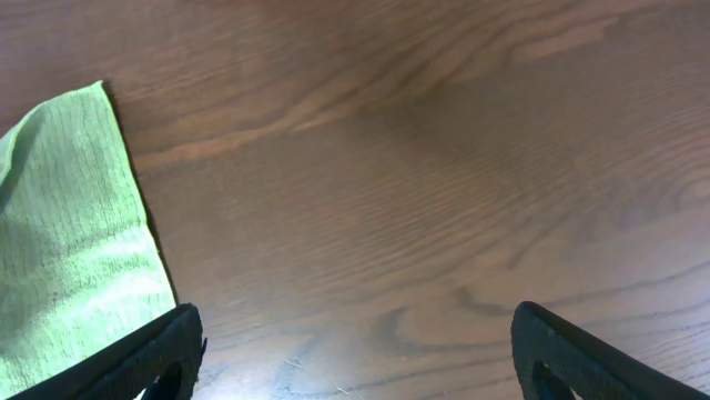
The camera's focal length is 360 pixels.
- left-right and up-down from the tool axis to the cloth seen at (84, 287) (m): left: 0.23 and down: 0.13
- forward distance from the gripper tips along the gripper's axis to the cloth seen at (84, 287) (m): 0.18
